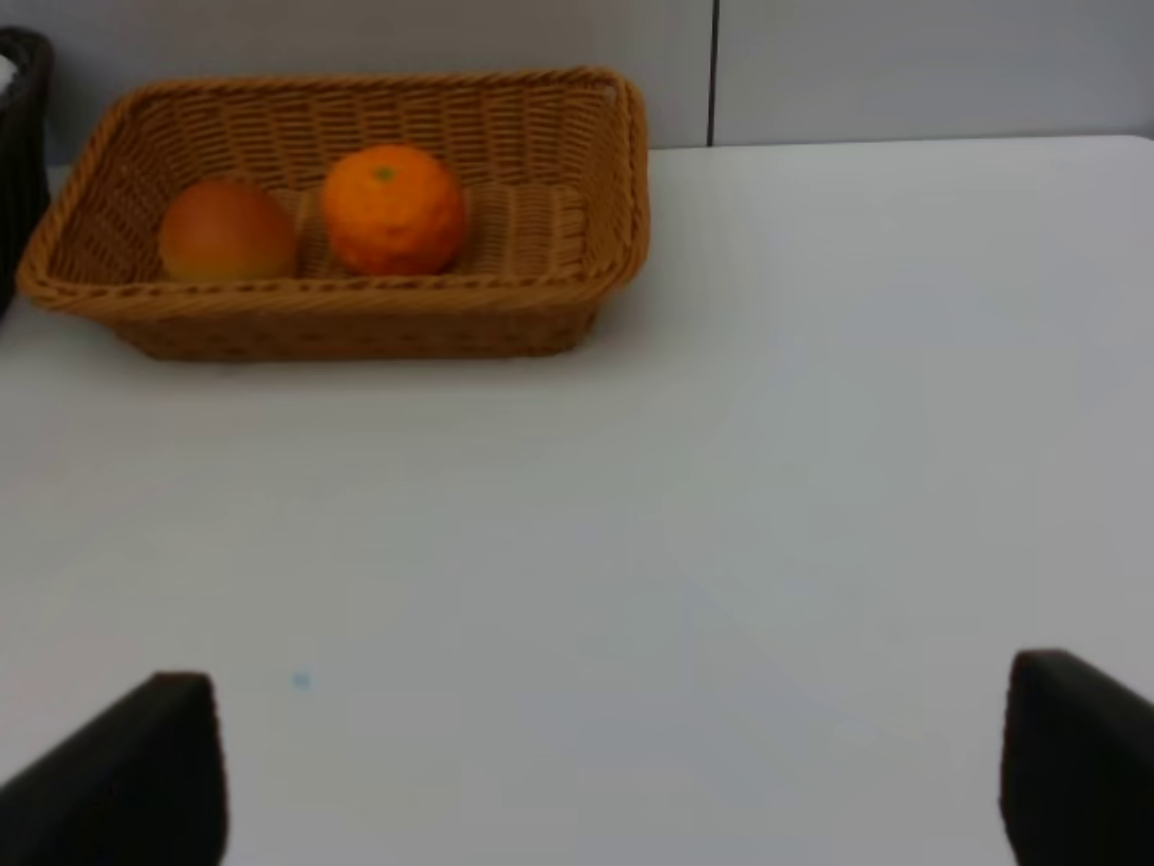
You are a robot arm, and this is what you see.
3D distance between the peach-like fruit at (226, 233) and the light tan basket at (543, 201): 0.187m
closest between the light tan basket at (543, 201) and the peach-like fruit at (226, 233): the peach-like fruit
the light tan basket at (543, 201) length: 0.304m
